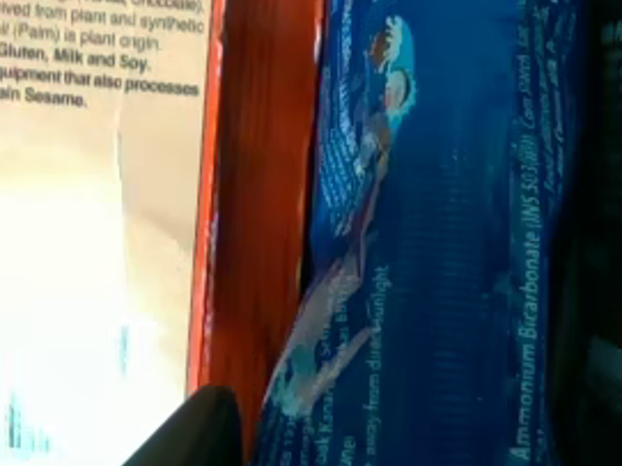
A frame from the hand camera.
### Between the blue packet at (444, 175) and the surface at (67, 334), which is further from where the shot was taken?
surface at (67, 334)

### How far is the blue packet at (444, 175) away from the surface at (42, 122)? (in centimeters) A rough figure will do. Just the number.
7

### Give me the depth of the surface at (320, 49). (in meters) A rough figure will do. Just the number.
0.13

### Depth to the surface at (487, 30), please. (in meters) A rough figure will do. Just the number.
0.08

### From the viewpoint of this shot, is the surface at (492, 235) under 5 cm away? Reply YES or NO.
NO.

